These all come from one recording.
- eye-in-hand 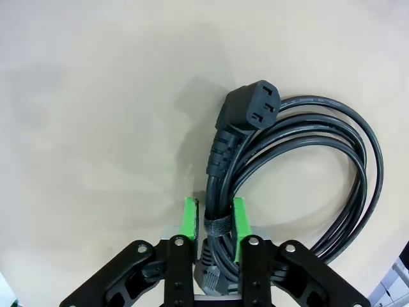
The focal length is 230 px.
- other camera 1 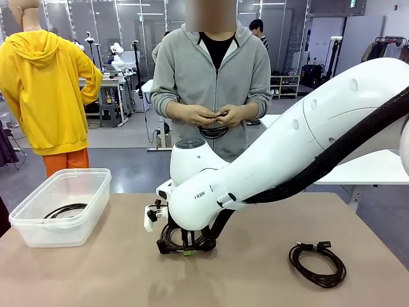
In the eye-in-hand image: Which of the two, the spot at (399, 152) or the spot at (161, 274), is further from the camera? the spot at (399, 152)
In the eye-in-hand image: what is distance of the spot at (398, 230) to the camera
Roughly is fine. 9 in
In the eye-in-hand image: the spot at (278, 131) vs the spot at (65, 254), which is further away the spot at (65, 254)
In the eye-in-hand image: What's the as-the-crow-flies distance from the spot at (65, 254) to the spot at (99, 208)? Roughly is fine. 3 in
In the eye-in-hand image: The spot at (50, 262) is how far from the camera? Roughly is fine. 7 in
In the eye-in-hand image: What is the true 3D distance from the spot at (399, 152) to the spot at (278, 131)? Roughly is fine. 6 in
